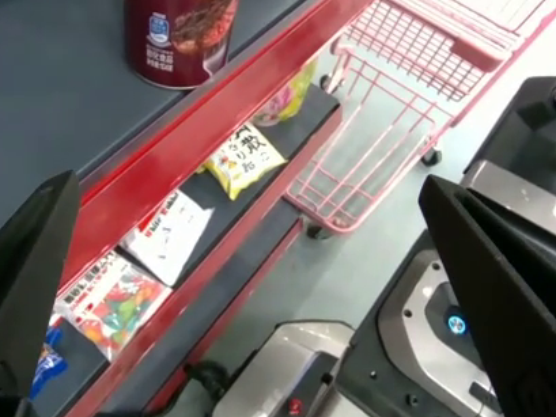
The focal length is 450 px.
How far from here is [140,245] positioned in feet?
2.003

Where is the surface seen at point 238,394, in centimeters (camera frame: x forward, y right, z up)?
(89.9, -8.1, -37.5)

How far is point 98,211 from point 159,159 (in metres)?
0.048

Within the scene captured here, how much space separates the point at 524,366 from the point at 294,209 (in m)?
1.132

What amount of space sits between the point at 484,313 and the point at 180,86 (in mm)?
213

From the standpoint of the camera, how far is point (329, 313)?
4.207 ft

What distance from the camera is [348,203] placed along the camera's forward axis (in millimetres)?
1389

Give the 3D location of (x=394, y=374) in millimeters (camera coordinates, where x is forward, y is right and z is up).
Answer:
(383, 94, -136)

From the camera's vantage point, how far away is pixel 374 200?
1.384m

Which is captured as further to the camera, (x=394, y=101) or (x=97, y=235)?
(x=394, y=101)

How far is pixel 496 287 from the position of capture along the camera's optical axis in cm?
10.1

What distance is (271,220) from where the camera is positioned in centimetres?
119.4

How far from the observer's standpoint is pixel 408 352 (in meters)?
0.384

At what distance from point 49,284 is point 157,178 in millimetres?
165

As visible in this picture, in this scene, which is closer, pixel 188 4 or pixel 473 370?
pixel 188 4

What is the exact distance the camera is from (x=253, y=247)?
3.741 feet

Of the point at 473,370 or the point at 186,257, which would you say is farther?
the point at 186,257

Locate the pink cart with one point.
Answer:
(438, 79)
